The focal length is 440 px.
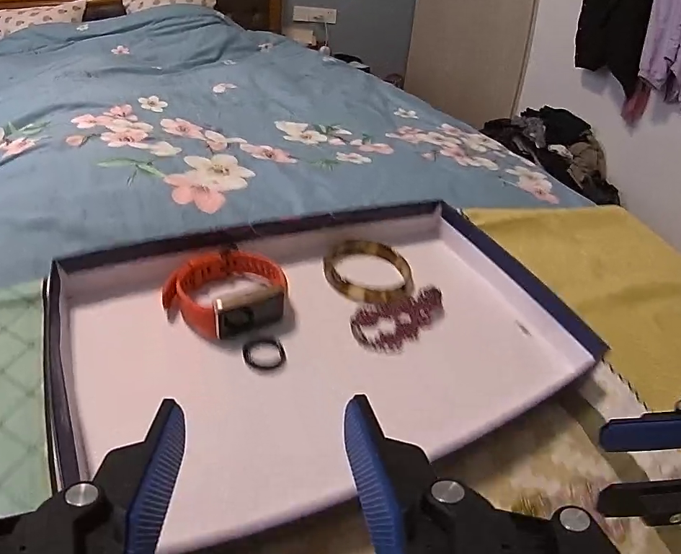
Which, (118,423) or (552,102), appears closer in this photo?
(118,423)

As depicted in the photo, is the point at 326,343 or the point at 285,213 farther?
the point at 285,213

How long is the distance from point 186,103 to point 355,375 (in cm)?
78.7

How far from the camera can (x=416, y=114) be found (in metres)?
1.058

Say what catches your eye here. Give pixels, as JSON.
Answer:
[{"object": "black ring", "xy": [263, 355]}, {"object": "tray", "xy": [65, 350]}, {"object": "amber bangle", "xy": [367, 271]}, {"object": "purple beaded bracelet", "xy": [398, 322]}, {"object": "orange watch", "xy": [227, 298]}]

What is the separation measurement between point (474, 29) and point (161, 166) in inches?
82.52

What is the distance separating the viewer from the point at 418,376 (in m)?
0.241

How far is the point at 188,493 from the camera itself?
16.3 centimetres

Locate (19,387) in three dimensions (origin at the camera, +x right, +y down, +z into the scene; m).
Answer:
(-0.164, 0.057, 0.181)

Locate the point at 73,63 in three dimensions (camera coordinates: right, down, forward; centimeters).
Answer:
(-76.1, -65.6, 103.8)

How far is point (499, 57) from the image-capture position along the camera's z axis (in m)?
1.904

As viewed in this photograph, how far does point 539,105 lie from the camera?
1.781 metres

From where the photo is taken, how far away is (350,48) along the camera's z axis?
2.339m

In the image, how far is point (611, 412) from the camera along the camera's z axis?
0.789 feet

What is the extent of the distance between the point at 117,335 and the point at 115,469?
16.5cm

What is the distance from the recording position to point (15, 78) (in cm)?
97.4

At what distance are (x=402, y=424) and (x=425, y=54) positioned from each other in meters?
2.602

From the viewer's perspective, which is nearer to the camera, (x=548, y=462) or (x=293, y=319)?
(x=548, y=462)
